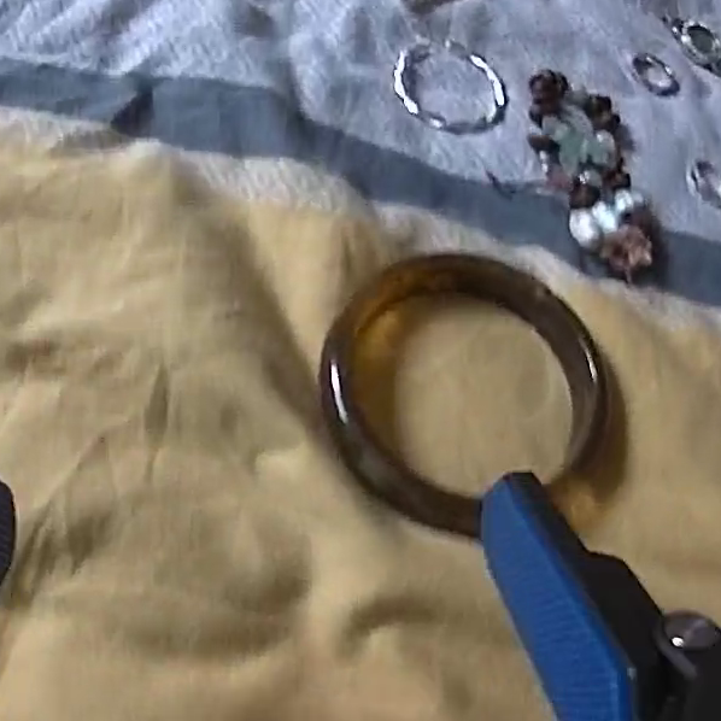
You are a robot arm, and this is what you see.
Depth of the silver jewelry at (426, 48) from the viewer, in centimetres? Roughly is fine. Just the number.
25
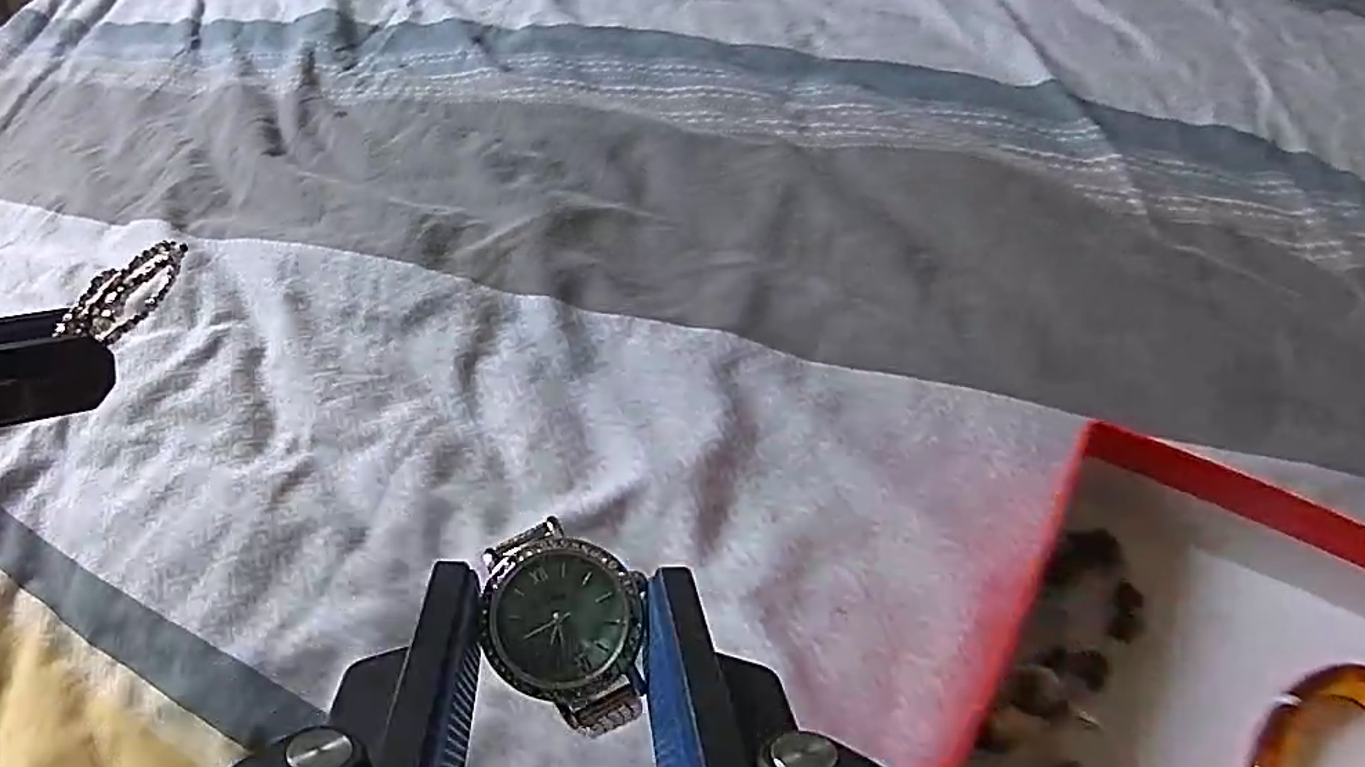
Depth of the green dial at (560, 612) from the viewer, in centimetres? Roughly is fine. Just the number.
11
